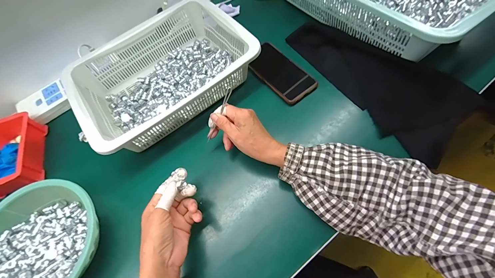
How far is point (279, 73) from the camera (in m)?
0.476
